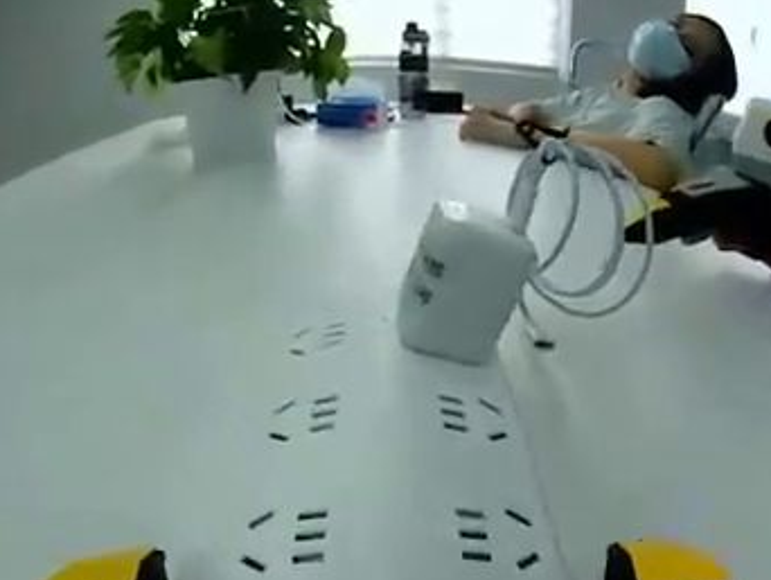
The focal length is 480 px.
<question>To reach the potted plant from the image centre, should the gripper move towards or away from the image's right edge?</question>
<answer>away from</answer>
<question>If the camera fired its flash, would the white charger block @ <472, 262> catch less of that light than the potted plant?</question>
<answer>no</answer>
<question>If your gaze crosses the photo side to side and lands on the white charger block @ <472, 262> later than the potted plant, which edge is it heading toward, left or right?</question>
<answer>right</answer>
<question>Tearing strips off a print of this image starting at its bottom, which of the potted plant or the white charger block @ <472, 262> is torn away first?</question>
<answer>the white charger block</answer>
